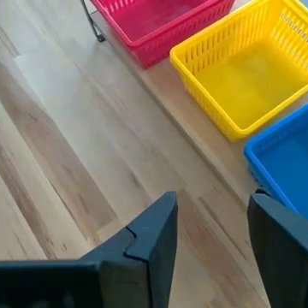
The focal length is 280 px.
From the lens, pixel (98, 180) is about 35.0cm away.
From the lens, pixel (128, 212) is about 33.3cm away.
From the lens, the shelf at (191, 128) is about 31.8cm away.
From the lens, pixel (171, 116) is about 33.1cm away.
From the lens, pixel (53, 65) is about 41.4cm away.
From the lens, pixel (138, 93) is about 38.8cm away.
